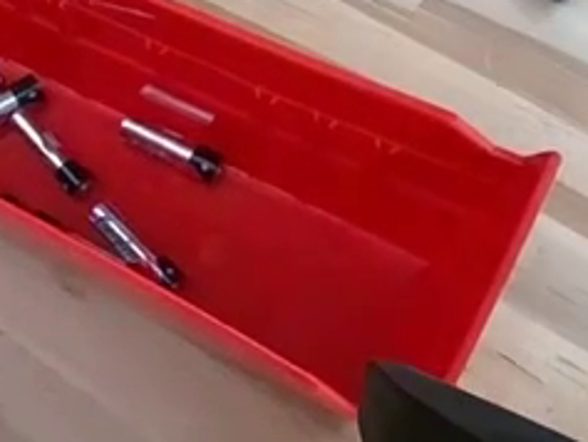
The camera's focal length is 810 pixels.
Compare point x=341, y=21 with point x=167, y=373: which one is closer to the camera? point x=167, y=373
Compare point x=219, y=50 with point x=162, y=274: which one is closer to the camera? point x=219, y=50
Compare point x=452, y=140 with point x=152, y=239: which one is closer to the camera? point x=452, y=140
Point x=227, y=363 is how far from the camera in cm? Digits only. 34.6
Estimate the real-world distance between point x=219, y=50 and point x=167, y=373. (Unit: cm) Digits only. 13.9
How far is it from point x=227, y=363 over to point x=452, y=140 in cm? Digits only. 13.3
